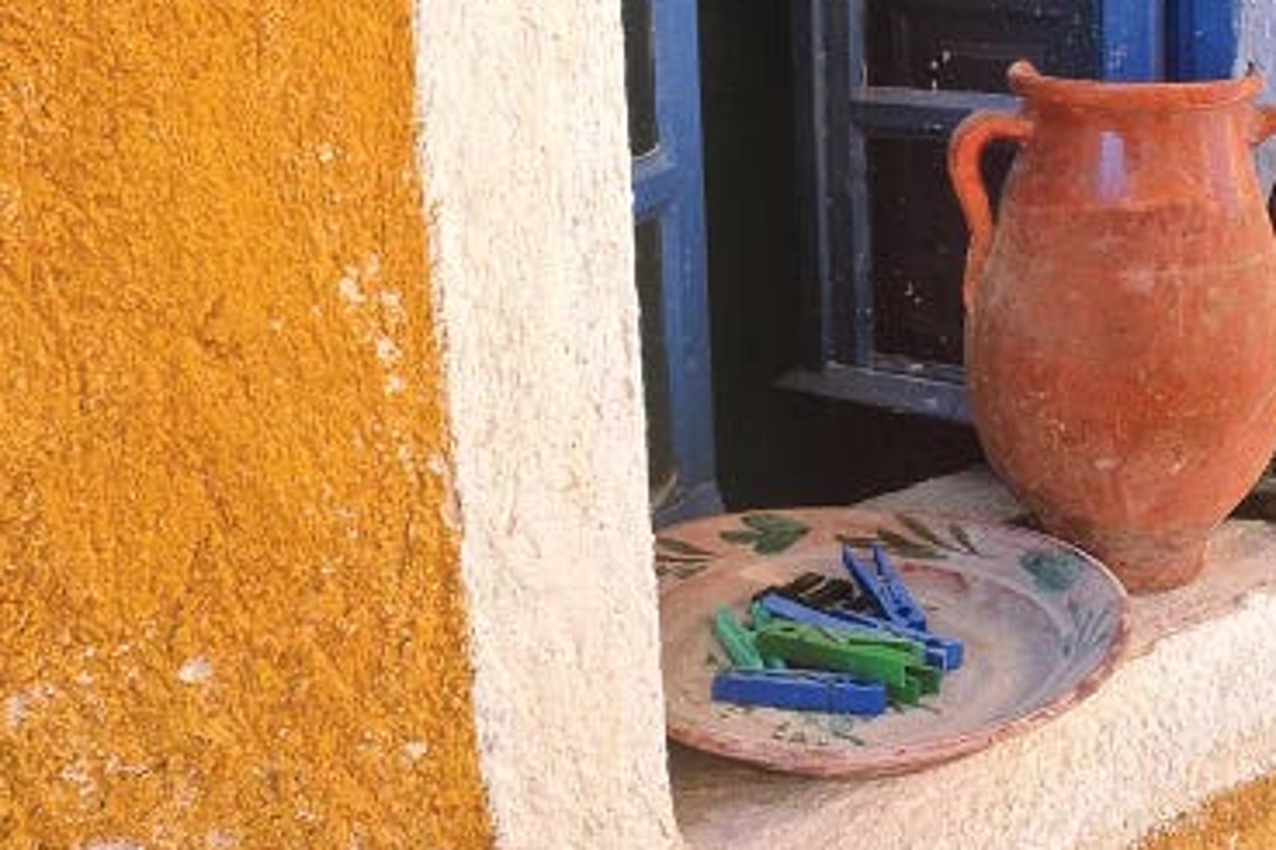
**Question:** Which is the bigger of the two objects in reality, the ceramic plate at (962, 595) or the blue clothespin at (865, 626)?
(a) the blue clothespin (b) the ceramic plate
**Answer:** b

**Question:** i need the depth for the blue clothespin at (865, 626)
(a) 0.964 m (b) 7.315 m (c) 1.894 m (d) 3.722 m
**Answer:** a

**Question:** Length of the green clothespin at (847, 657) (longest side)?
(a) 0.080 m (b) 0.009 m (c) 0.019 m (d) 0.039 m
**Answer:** a

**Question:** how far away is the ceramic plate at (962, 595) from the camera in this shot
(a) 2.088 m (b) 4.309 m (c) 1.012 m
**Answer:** c

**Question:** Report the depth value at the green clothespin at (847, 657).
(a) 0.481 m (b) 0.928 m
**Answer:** b

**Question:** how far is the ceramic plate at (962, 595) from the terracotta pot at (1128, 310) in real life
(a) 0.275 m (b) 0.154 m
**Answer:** b

